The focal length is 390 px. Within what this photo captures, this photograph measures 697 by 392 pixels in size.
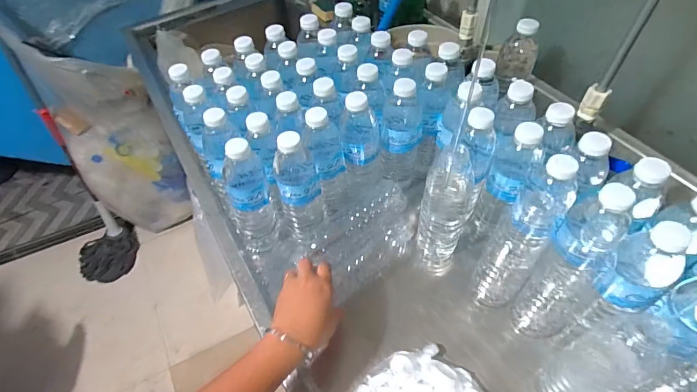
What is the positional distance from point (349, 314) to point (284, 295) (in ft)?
0.449

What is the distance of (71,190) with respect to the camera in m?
2.014

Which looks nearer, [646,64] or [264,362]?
[264,362]

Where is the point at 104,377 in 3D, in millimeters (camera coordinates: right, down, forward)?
(-867, 645, 1325)

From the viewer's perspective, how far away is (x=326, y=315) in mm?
465

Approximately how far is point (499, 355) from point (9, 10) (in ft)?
5.069

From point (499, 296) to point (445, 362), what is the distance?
13.5 cm

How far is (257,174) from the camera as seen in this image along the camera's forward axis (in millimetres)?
554

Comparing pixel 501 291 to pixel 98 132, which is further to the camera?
pixel 98 132

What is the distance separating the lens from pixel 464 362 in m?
0.544

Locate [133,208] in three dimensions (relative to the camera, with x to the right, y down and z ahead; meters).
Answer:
(-0.872, 0.051, 1.549)

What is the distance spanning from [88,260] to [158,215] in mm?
366

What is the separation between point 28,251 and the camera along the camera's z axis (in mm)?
1657

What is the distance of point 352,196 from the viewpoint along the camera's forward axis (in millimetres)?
679

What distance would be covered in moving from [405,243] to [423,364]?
0.190 meters

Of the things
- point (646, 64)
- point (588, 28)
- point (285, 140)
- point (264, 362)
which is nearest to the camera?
point (264, 362)

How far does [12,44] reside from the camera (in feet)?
3.535

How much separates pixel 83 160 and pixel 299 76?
1165 millimetres

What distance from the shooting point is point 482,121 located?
53.0cm

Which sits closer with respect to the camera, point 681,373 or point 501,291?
point 681,373

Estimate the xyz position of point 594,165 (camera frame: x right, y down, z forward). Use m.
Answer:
(0.291, -0.035, 0.491)

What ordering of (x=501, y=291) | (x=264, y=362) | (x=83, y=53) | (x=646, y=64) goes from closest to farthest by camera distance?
(x=264, y=362)
(x=501, y=291)
(x=646, y=64)
(x=83, y=53)

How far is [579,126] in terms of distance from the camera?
0.587m
